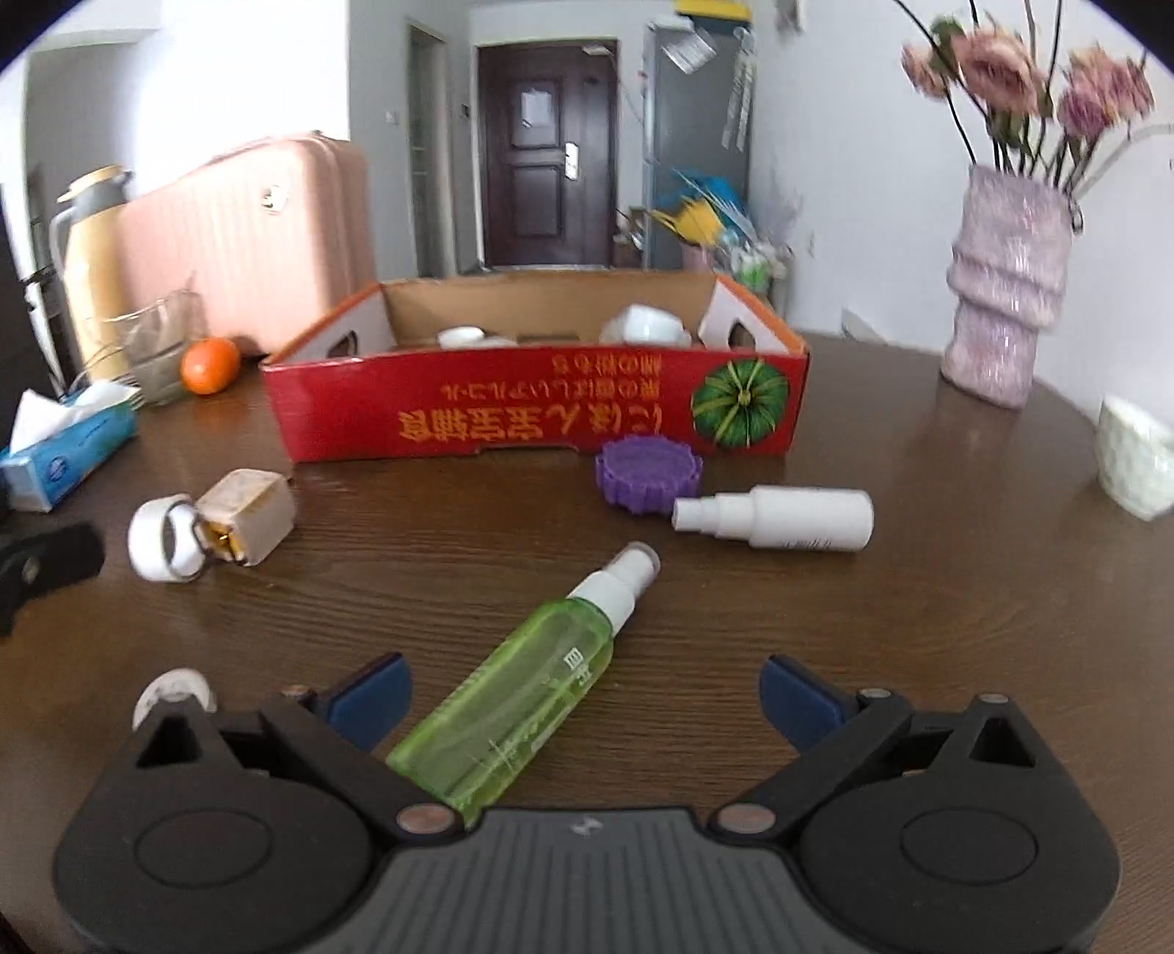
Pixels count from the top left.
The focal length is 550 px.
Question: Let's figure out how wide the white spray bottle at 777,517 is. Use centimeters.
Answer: Roughly 3 cm.

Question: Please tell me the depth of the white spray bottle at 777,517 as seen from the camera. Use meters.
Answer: Approximately 0.24 m.

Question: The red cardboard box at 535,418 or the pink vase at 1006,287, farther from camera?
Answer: The pink vase sits farther back.

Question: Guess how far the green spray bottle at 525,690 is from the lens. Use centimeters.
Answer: The green spray bottle at 525,690 sits about 13 cm away.

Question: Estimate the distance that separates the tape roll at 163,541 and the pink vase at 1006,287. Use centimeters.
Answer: Approximately 66 cm.

